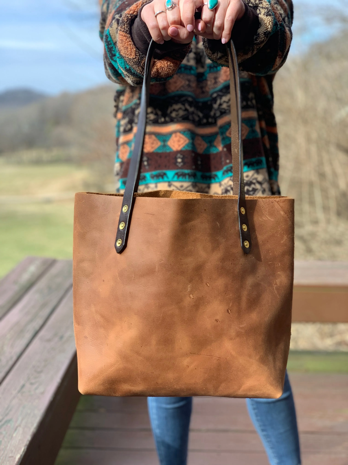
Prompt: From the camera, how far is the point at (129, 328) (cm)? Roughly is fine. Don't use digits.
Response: one hundred one centimetres

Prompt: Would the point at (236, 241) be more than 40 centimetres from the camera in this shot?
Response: yes

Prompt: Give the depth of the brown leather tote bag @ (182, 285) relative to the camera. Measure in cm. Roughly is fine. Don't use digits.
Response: one hundred centimetres

